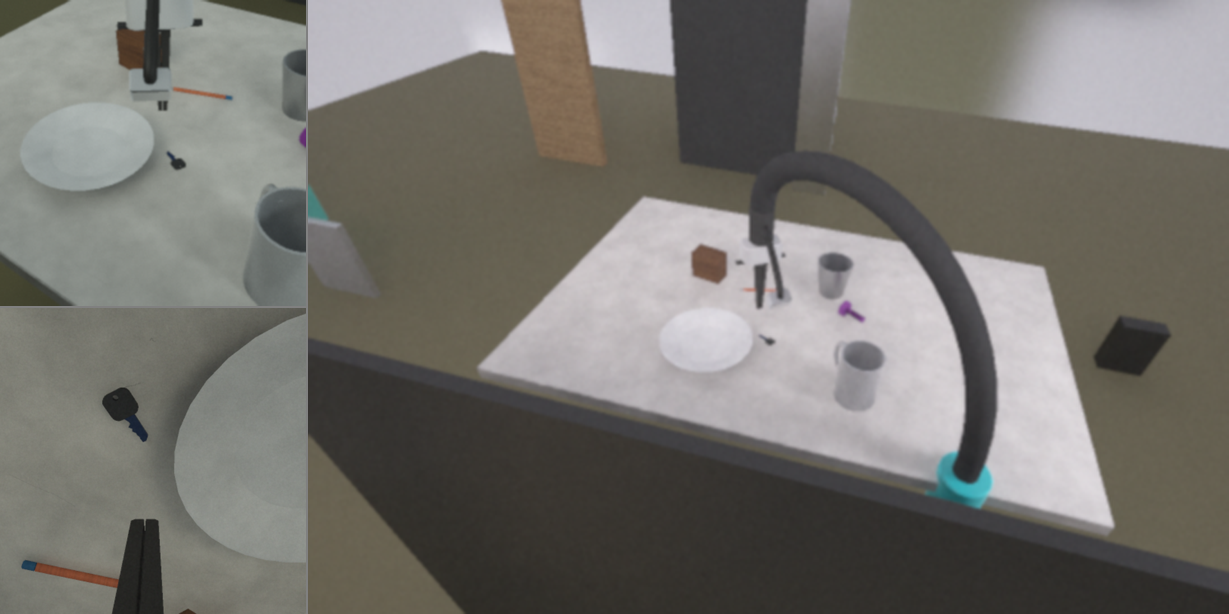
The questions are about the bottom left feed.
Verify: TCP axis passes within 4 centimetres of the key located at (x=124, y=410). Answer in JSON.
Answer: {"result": true}
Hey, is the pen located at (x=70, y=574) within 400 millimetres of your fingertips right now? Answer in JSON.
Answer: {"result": true}
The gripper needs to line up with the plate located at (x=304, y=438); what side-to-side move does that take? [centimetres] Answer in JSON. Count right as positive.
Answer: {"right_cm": 10.5}
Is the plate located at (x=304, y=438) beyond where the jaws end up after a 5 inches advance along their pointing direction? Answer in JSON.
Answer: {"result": false}
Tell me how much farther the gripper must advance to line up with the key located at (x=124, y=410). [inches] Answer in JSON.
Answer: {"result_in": 3.2}
